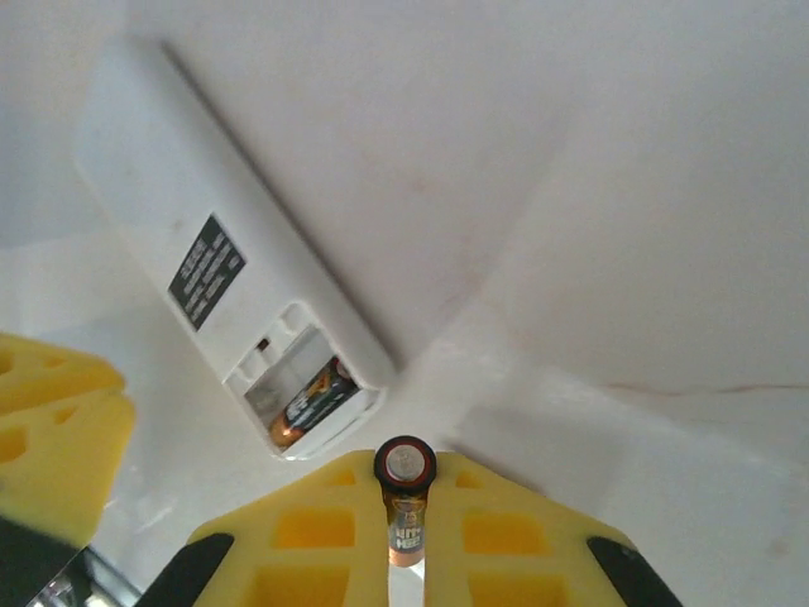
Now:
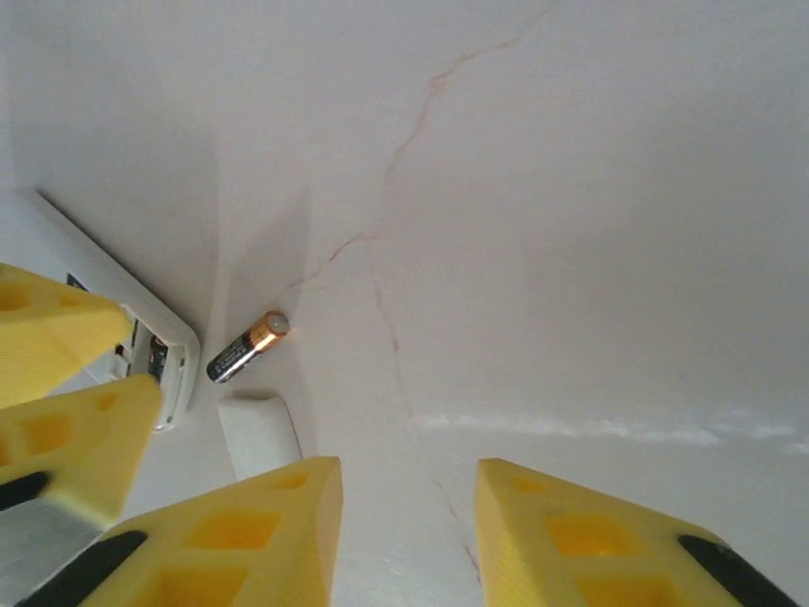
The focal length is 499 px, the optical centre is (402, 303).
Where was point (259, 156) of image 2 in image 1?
[671, 178]
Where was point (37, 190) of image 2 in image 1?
[161, 44]
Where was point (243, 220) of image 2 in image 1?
[569, 258]
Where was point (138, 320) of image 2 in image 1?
[318, 330]
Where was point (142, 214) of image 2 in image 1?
[355, 159]
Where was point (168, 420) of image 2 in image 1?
[306, 452]
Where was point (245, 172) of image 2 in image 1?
[621, 191]
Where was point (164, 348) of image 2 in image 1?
[350, 384]
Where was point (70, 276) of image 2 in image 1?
[213, 219]
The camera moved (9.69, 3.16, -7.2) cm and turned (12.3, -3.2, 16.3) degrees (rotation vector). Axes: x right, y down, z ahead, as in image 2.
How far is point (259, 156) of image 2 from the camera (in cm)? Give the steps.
Same point in image 1: (671, 178)
Lens distortion: small
With the camera's turn undone = (671, 178) rotated by (-12.3, 3.2, -16.3) degrees = (664, 212)
Shift in x = 664 − 259 = 405 px
Pixels from centre = 664 − 402 = 262 px
Depth = (focal length × move right − pixels from centre × move ahead) / shift = (499 × 9.69 − 262 × (-7.2)) / 405 = (4835.31 − (-1886.4)) / 405 = 6721.71 / 405 = 16.6 cm
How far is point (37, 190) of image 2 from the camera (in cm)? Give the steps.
Same point in image 1: (161, 44)
Lens distortion: small
With the camera's turn undone = (161, 44) rotated by (-12.3, 3.2, -16.3) degrees = (166, 236)
Shift in x = 166 − 37 = 129 px
Pixels from centre = 166 − 402 = -236 px
Depth = (focal length × move right − pixels from centre × move ahead) / shift = (499 × 9.69 − (-236) × (-7.2)) / 129 = (4835.31 − 1699.2) / 129 = 3136.11 / 129 = 24.3 cm
